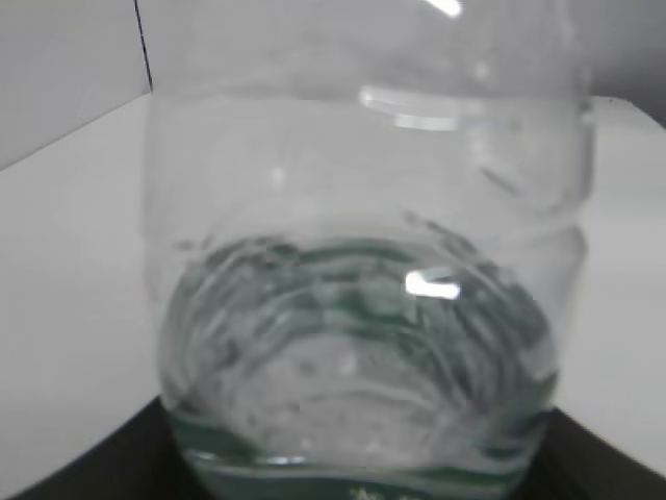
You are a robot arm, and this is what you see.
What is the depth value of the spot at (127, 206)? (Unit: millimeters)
373 mm
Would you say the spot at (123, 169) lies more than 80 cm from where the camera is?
No
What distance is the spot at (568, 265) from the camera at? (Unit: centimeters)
29.3 cm
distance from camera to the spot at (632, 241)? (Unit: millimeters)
320 mm
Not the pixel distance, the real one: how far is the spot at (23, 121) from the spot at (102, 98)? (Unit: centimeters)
11.5 cm
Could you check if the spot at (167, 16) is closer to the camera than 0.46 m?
No
